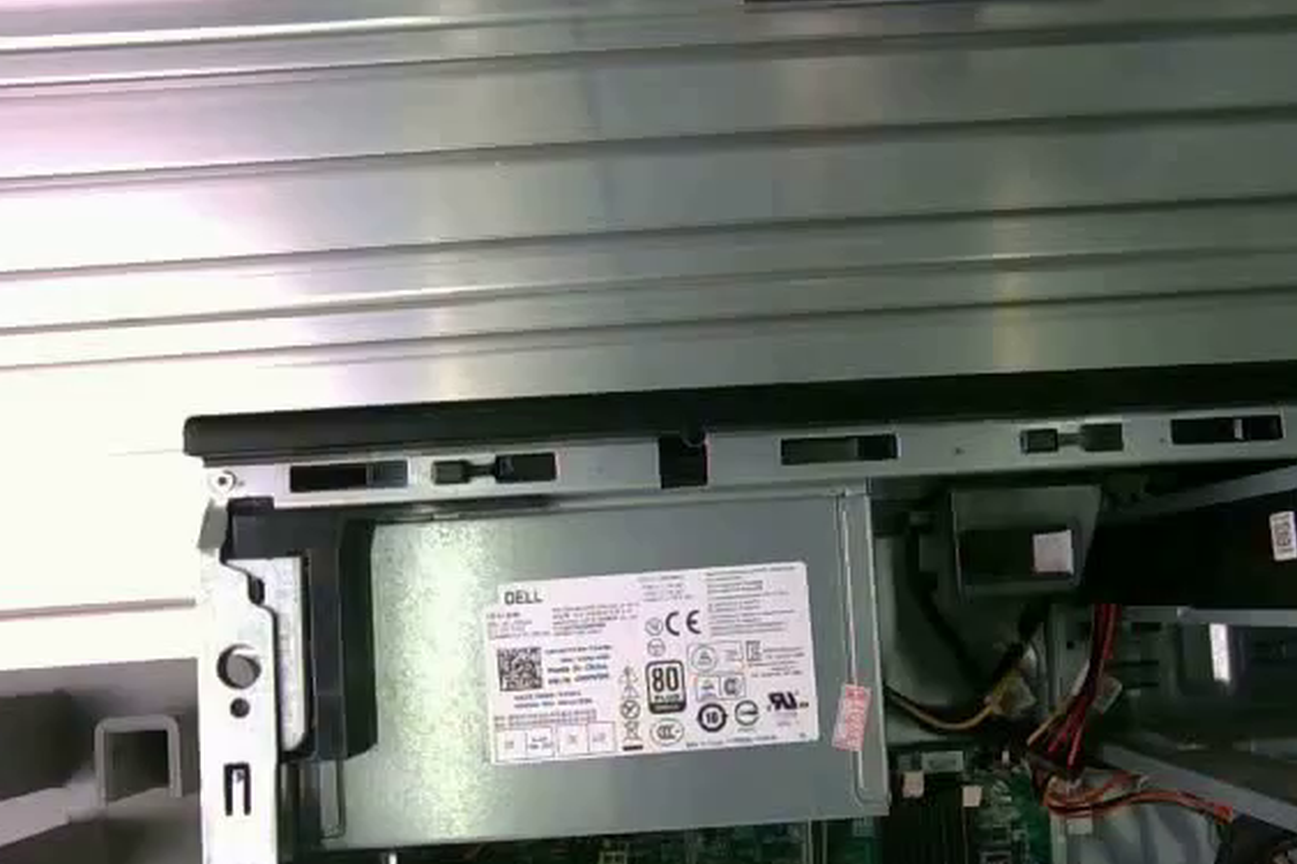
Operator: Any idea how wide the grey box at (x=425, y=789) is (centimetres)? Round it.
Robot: approximately 8 cm
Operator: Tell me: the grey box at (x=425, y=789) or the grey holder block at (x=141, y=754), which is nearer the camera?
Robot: the grey box
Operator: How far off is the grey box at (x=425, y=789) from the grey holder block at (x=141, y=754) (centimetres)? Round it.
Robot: approximately 19 cm
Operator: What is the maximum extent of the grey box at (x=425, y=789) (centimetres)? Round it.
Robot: approximately 12 cm
